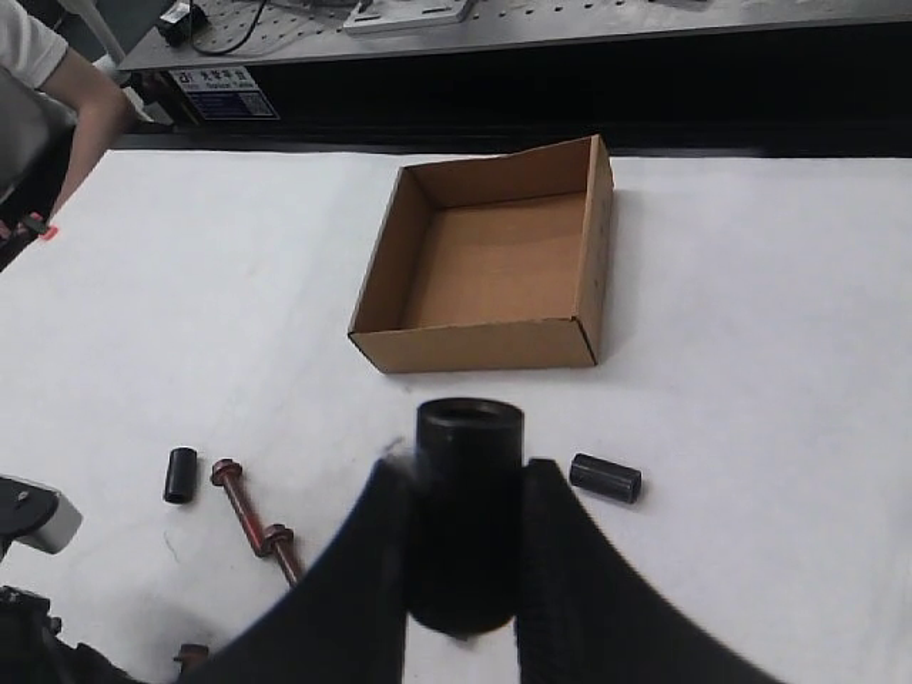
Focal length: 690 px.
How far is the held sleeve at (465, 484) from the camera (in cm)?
10.4
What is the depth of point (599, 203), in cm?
43.7
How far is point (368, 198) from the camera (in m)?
0.577
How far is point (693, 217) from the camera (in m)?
0.446
